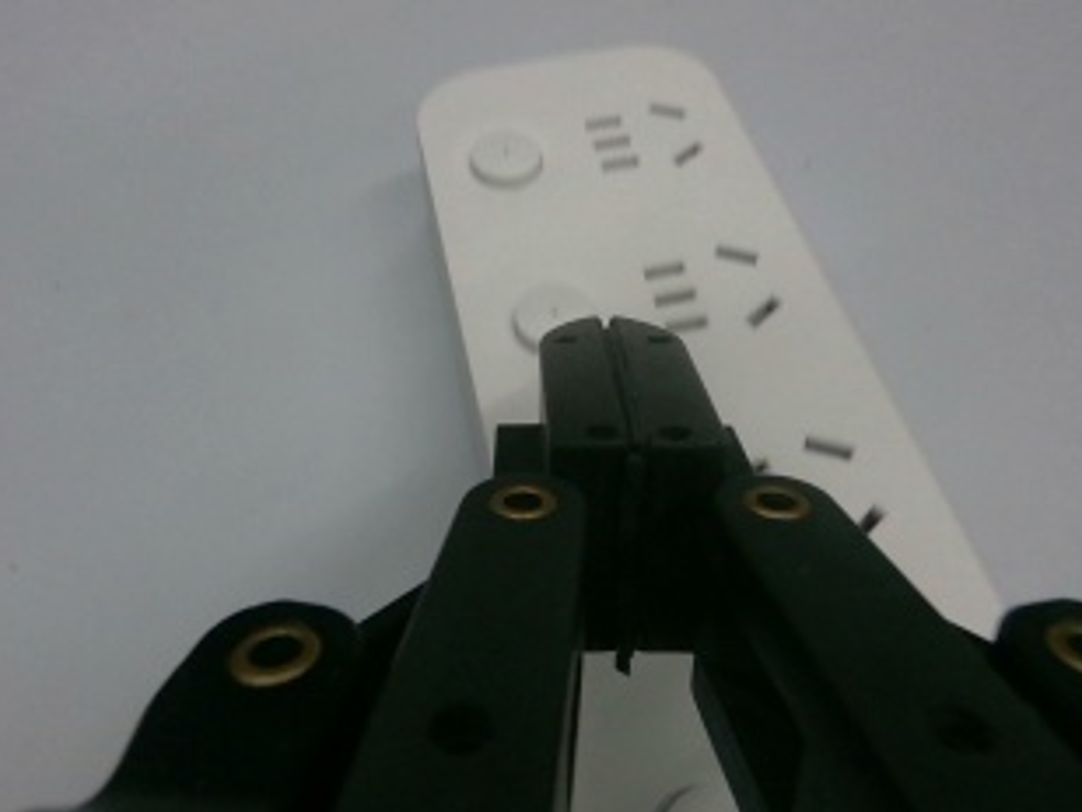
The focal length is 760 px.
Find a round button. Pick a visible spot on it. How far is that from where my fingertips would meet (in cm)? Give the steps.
Where the fingertips would meet: at (587, 387), depth ≈ 10.8 cm
Round button: at (505, 152), depth ≈ 15.6 cm
Ahead = object depth - fingertip depth = 15.6 - 10.8 = 4.8 cm
Right of the fingertips ≈ -1.5 cm
Down from the fingertips ≈ -5.1 cm
Straight-line distance = sqrt(ahead^2 + right^2 + down^2) = sqrt(4.8^2 + (-1.5)^2 + (-5.1)^2) = 7.2 cm
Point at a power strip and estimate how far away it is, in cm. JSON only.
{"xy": [611, 215], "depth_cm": 15.1}
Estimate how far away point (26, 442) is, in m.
0.158
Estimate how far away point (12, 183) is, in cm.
19.6
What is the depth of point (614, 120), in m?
0.163
